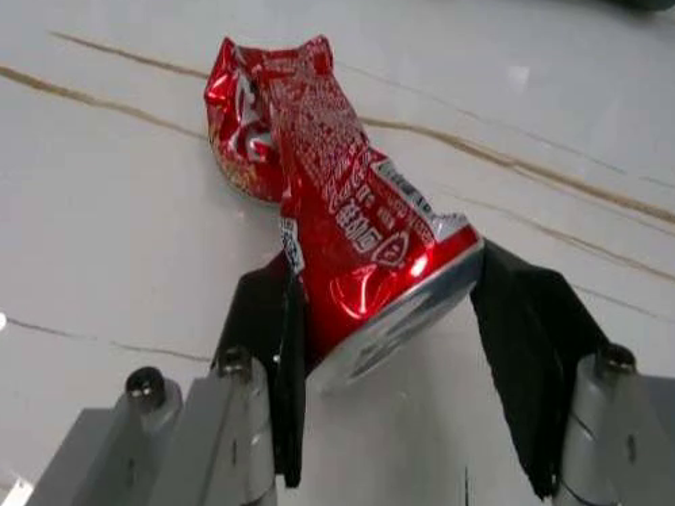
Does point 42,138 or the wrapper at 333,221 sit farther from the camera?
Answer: point 42,138
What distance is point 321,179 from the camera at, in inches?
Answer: roughly 5.0 inches
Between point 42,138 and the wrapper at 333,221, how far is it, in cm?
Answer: roughly 13.4 centimeters
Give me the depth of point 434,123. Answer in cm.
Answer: roughly 21.2 centimeters
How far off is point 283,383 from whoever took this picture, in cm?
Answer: roughly 8.9 centimeters
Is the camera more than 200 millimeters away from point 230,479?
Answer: no
